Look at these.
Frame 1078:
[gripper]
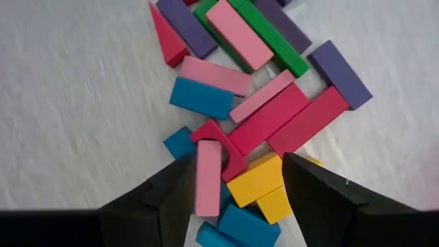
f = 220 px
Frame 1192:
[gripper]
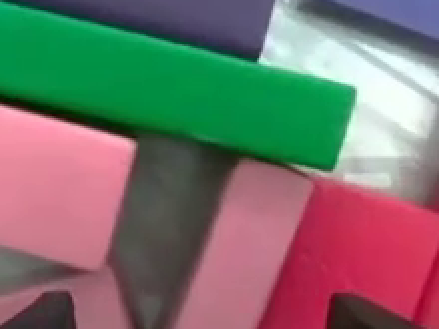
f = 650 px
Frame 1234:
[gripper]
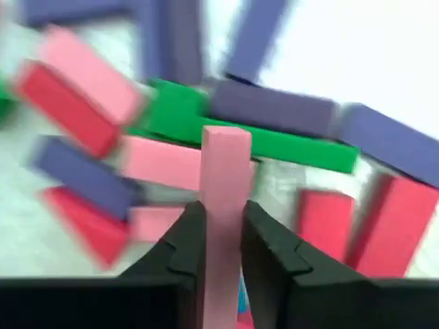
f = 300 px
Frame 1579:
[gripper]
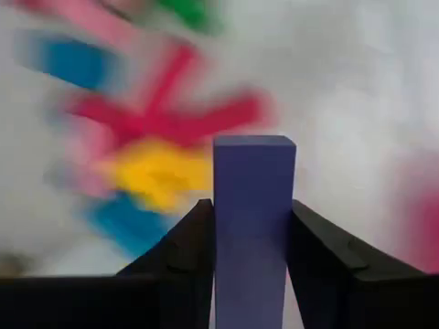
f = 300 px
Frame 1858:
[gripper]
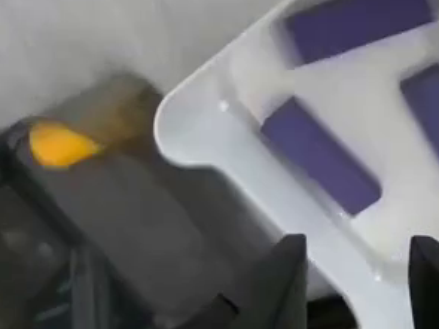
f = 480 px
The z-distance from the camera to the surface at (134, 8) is 27.4cm.
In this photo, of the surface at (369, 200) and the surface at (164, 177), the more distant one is the surface at (164, 177).
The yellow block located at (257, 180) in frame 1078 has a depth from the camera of 22.4cm.
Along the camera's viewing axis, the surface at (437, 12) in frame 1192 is 12.8cm out.
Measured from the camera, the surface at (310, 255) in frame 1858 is 25.7cm away.
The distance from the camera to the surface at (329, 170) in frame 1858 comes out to 26.7cm.
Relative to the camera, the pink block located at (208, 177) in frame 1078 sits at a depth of 22.5cm.
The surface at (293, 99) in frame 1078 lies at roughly 23.4cm from the camera.
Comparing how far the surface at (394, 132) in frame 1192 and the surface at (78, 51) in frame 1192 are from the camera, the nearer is the surface at (78, 51) in frame 1192.
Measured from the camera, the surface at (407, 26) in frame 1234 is 19.2cm away.
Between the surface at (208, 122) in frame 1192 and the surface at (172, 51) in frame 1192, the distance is 1.3cm.
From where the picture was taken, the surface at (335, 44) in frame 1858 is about 23.7cm away.
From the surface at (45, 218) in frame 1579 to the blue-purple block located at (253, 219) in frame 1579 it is 36.2cm.
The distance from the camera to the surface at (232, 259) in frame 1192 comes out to 12.1cm.
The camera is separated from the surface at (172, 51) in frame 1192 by 11.0cm.
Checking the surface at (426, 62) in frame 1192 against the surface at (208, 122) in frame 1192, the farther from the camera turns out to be the surface at (426, 62) in frame 1192.
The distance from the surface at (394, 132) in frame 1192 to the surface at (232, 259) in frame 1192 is 4.8cm.
